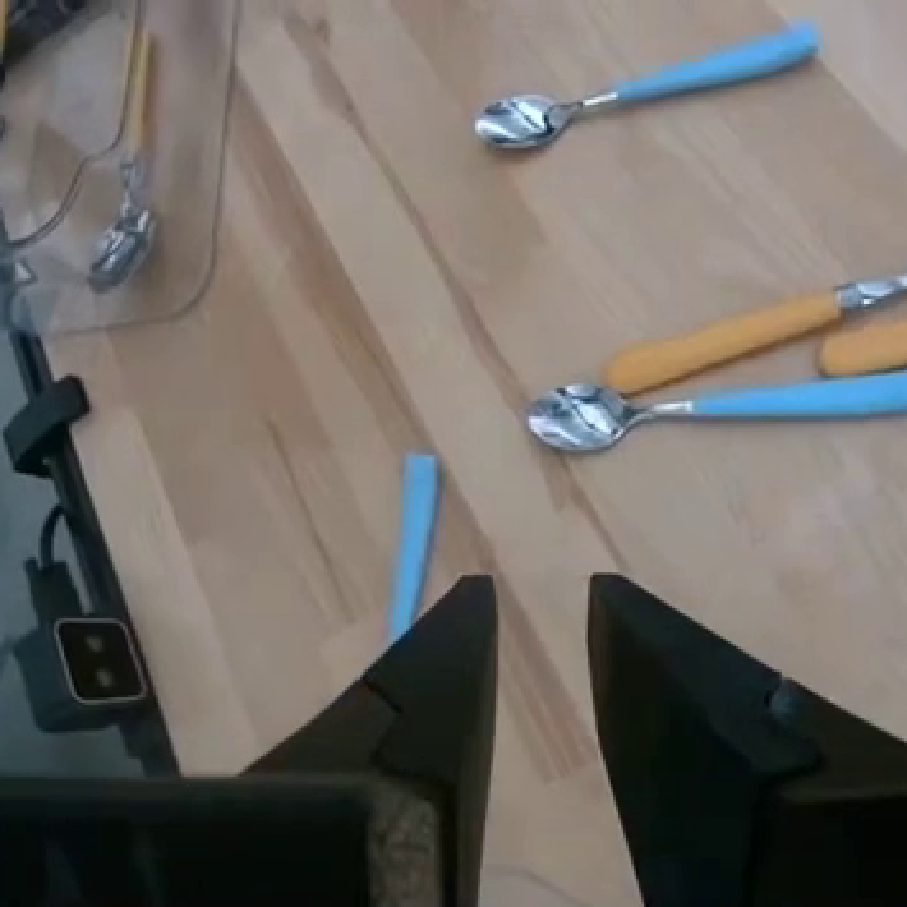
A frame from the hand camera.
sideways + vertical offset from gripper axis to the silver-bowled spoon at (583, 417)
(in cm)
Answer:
4.3 cm right; 4.9 cm down.
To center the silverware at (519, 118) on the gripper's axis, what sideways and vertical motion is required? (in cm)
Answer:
1.8 cm right; 7.3 cm up.
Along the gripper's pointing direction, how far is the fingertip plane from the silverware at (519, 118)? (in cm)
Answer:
~33.2 cm.
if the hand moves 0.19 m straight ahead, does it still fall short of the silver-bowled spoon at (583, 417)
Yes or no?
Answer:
Yes.
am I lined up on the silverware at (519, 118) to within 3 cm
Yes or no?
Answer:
No.
